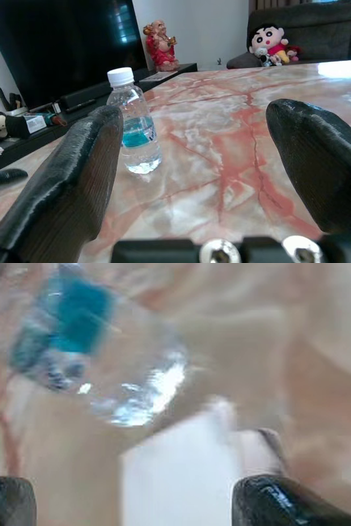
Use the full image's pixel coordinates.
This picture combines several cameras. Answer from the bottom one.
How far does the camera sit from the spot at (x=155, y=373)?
It's about 237 millimetres away.
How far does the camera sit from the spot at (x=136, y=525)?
It's about 179 millimetres away.
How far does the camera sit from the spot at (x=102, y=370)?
It's about 222 millimetres away.
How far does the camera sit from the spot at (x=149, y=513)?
It's about 175 millimetres away.
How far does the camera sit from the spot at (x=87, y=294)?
It's about 216 millimetres away.
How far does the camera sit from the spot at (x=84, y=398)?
It's about 231 millimetres away.
